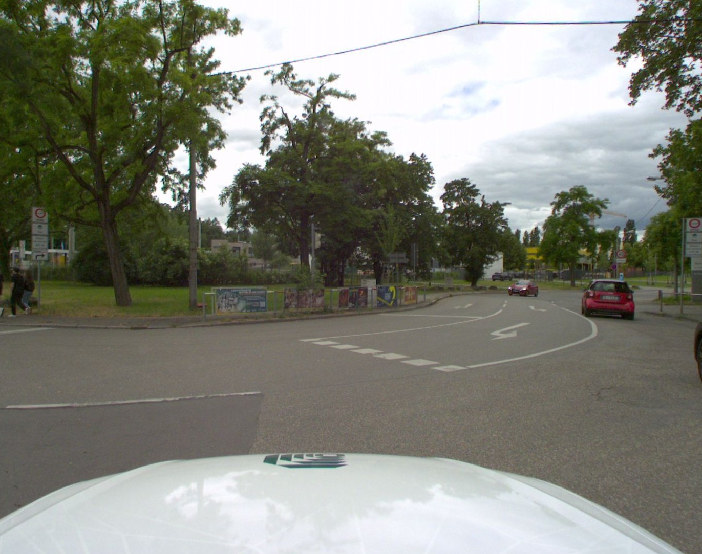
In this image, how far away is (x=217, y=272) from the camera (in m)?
40.2

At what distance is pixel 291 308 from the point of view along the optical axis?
59.8 ft

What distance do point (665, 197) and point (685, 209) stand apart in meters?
1.16

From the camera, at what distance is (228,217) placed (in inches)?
962

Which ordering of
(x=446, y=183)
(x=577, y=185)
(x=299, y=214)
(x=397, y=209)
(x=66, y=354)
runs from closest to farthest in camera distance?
(x=66, y=354)
(x=299, y=214)
(x=397, y=209)
(x=446, y=183)
(x=577, y=185)

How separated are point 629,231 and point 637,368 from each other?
2768 inches

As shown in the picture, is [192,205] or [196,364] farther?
[192,205]

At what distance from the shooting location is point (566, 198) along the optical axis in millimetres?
66159

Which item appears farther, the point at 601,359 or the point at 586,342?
the point at 586,342

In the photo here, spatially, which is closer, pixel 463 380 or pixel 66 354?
pixel 463 380

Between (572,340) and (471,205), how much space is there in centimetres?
4476

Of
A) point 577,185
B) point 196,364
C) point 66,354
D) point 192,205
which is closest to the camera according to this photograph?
point 196,364

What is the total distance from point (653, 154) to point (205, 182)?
78.7 ft

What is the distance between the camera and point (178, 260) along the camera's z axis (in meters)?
36.1

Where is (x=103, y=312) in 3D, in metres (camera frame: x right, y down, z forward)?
(-9.28, 1.31, 17.62)

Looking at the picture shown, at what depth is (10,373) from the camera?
7050 mm

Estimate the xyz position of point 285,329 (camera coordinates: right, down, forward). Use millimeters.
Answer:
(-1956, 1490, 14341)

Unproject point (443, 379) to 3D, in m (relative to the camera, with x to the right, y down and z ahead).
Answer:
(1.25, 1.42, 7.17)

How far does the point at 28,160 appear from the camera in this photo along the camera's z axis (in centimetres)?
1905

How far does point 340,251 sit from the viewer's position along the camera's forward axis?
43.9 metres

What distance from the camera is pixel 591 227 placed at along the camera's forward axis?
65.5 m

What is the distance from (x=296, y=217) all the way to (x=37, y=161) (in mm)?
11918

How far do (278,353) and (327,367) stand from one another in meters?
1.71
